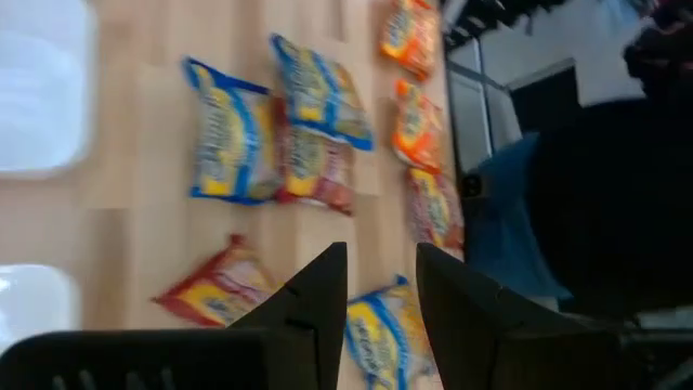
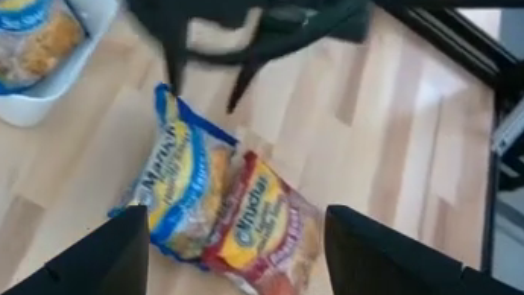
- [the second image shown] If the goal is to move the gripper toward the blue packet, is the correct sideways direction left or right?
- left
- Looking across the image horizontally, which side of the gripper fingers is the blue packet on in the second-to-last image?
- left
